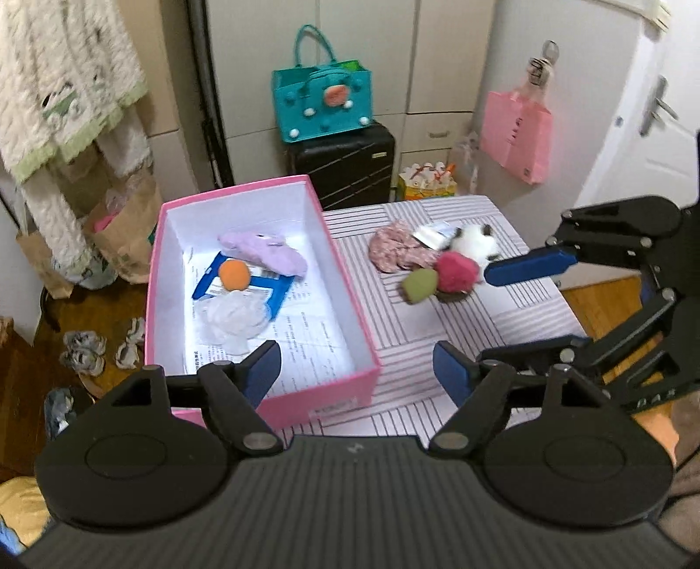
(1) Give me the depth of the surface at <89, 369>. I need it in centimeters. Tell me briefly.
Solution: Its depth is about 90.2 cm.
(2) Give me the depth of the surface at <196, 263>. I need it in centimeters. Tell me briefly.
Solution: Its depth is about 45.4 cm.
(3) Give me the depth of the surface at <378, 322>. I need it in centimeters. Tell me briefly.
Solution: Its depth is about 41.4 cm.
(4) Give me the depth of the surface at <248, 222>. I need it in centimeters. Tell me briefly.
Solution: Its depth is about 45.2 cm.
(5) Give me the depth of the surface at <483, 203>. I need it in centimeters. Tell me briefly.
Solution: Its depth is about 59.5 cm.
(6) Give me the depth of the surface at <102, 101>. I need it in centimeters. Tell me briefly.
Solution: Its depth is about 62.8 cm.
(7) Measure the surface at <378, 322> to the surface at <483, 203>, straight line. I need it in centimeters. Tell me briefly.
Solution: Around 34.8 cm.
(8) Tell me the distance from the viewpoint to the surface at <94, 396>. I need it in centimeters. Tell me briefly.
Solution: The surface at <94, 396> sits about 80.2 cm away.
